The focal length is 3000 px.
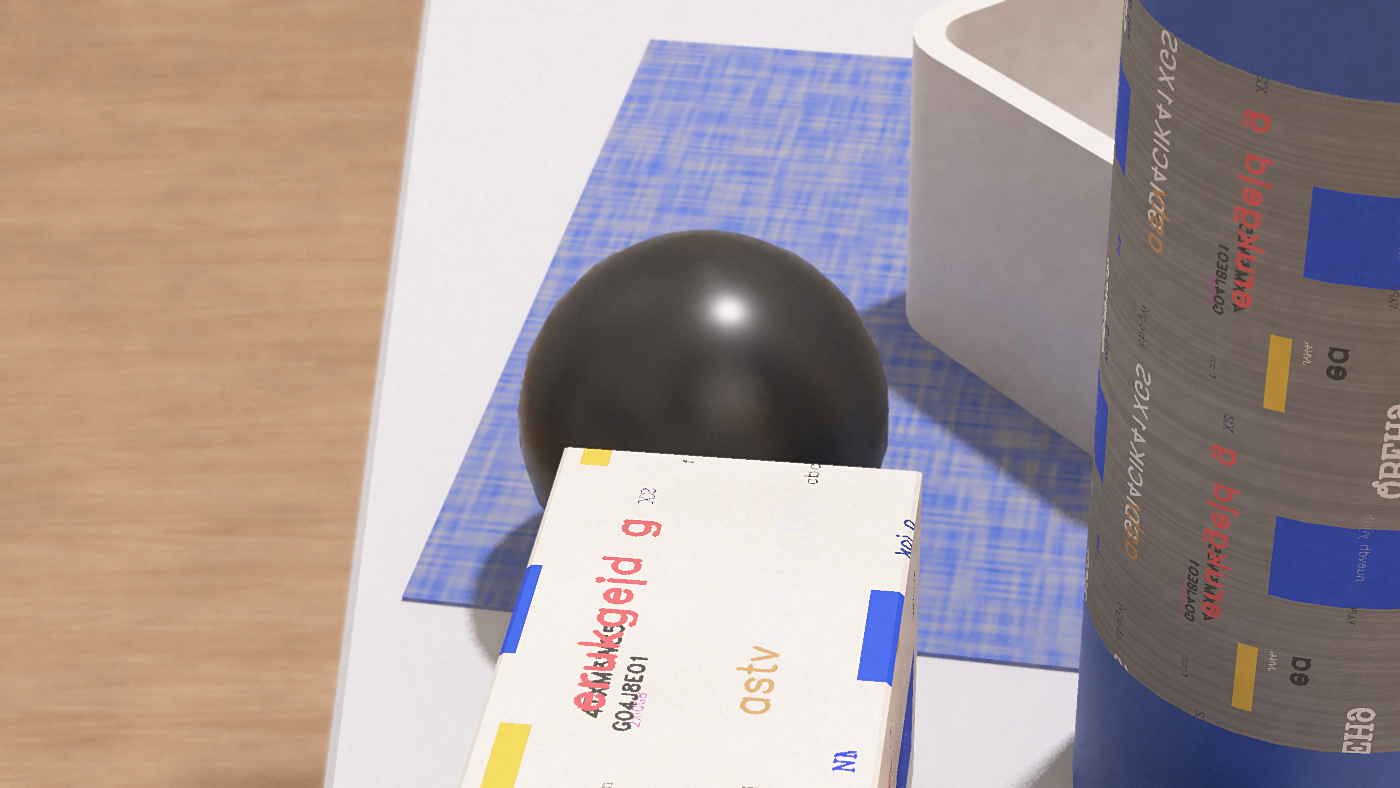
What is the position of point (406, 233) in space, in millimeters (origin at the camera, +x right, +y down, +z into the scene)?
(-65, -35, 663)

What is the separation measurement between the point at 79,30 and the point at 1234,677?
6.058ft

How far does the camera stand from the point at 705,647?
0.44m

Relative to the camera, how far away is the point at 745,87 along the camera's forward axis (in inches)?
28.13

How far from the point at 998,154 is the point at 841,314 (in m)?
0.07

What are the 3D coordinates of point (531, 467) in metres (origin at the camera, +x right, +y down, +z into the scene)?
(-0.030, 0.013, 0.531)

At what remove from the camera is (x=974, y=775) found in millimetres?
510

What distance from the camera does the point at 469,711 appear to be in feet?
1.73

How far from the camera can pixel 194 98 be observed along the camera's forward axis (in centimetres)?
210.1

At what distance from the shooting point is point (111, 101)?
209.9 centimetres

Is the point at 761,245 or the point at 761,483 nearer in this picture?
the point at 761,483

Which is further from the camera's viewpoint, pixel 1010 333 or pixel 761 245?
pixel 1010 333

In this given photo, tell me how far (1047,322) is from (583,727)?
0.19 metres

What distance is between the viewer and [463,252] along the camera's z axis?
25.80 inches

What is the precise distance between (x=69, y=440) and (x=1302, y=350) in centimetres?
141.2

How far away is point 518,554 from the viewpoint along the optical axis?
0.56m

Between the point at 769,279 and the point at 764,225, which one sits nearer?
the point at 769,279

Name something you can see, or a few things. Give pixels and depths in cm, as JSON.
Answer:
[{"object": "ball", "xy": [703, 361], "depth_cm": 50.8}]
